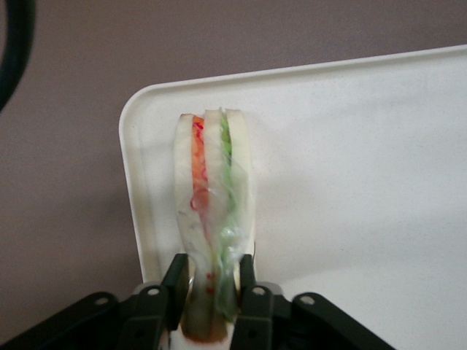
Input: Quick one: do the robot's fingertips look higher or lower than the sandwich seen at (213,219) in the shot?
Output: lower
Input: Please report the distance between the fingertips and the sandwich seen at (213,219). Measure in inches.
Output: 1.4 inches
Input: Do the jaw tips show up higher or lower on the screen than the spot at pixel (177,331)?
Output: higher
